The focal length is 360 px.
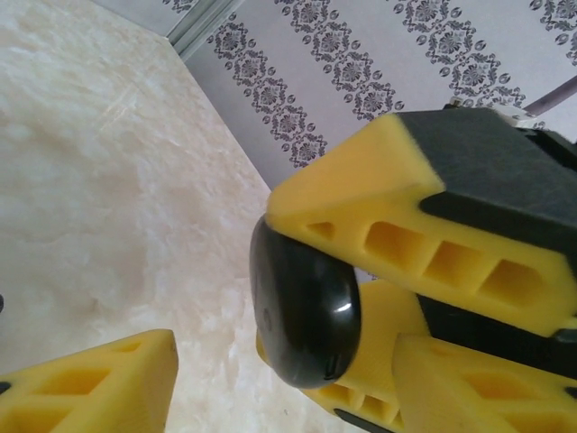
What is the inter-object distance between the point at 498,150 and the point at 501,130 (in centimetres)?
1.2

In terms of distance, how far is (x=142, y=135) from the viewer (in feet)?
1.17

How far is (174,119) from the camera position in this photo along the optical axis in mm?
434

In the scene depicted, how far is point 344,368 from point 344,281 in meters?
0.02

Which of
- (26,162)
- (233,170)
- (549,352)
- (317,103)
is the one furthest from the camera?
(317,103)

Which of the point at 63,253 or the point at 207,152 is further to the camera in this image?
the point at 207,152

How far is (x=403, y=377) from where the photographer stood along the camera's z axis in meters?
0.08

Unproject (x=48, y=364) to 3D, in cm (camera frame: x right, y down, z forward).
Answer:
(-4.8, 3.0, 7.2)

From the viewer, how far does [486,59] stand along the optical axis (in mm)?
506

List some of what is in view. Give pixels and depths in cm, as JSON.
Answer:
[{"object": "glossy black charging case", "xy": [306, 311], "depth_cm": 7.7}]

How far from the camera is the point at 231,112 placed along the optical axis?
64.1 cm

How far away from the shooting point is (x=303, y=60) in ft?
1.93

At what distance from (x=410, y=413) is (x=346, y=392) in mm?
31

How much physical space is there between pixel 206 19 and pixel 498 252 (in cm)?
67.0

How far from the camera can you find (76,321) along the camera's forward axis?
0.634 feet

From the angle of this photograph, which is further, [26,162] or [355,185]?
[26,162]

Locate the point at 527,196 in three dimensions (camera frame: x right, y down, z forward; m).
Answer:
(0.044, -0.004, 0.063)

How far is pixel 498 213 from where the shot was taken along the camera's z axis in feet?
0.20
